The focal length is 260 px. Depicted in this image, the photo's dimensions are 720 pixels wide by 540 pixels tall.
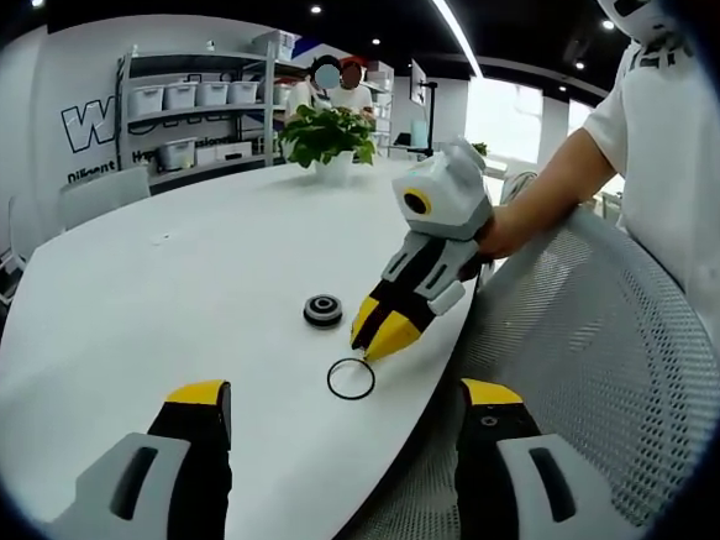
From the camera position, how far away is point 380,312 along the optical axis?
23.3 centimetres

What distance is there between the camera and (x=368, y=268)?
404mm

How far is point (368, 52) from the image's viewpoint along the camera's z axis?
3679 millimetres

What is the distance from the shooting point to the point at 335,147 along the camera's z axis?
32.97 inches

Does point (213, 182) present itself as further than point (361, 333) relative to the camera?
Yes

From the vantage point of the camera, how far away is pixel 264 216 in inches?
23.19

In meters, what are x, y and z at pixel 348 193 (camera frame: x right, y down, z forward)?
(-0.035, -0.246, 0.815)

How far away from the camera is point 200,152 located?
1953 millimetres

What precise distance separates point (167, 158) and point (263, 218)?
2020 millimetres

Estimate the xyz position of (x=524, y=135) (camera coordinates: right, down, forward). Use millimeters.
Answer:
(3383, -2724, 4047)

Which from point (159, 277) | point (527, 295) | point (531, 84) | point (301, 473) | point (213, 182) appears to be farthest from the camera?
point (531, 84)

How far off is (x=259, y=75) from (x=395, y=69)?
357.3 centimetres

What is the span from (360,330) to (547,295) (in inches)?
7.53

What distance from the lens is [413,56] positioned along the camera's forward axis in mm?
3866

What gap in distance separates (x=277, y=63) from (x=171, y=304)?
2.91m

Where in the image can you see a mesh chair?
(556, 334)

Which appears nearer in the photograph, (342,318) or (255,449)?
(255,449)

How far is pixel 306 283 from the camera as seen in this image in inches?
14.01
